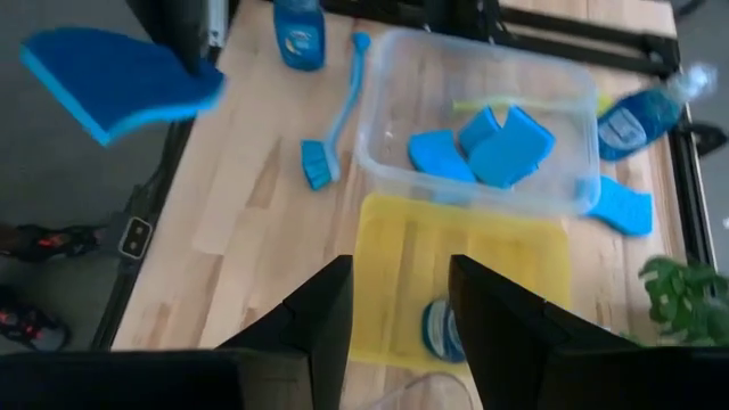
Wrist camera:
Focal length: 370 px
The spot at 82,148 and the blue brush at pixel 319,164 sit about 135 centimetres from each other.
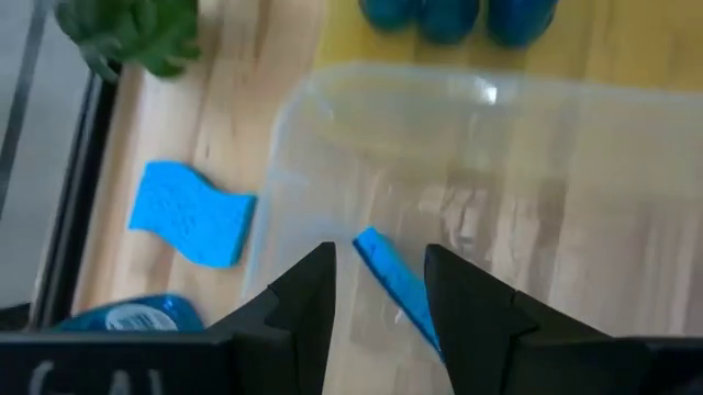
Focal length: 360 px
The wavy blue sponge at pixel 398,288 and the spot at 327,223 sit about 10 centimetres from each other.
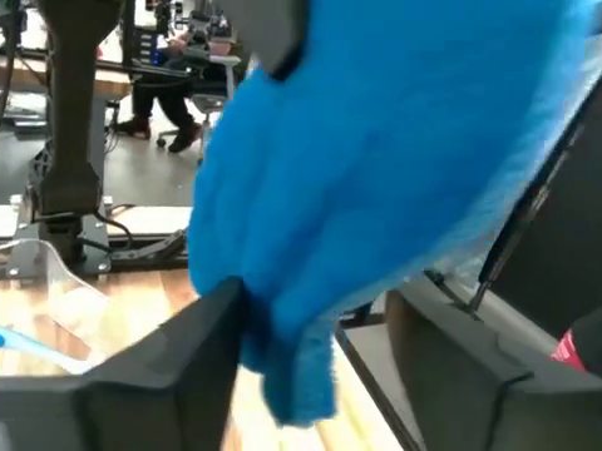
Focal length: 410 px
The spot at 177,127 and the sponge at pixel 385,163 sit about 319 centimetres from each other.
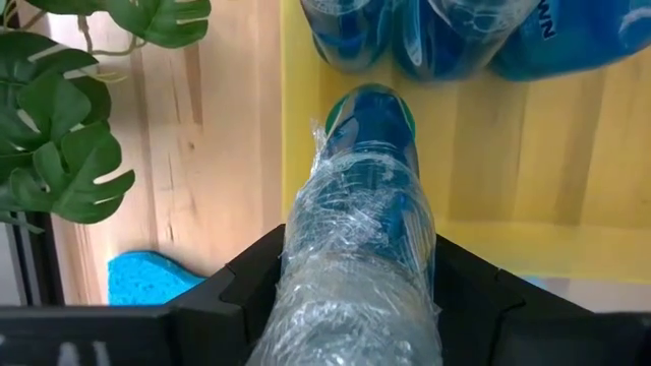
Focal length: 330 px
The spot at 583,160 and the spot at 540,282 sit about 9 centimetres from each other.
